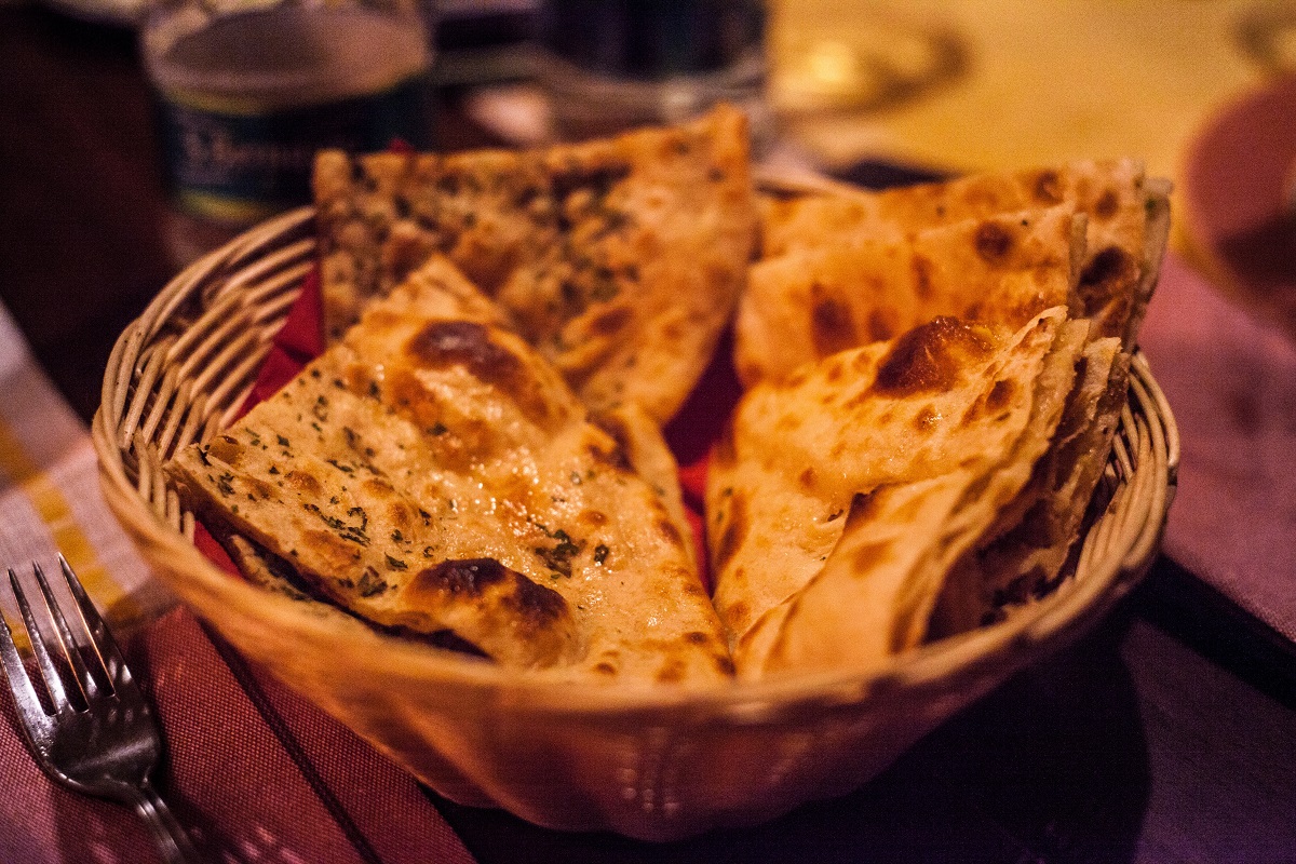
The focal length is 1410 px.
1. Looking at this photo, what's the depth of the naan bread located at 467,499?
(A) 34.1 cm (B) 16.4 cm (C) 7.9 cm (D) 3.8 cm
A
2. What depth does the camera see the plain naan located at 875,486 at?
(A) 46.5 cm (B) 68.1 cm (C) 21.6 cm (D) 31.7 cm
D
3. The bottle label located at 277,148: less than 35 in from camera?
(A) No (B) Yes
B
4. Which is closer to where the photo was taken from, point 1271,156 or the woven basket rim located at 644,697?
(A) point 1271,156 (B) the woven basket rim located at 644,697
B
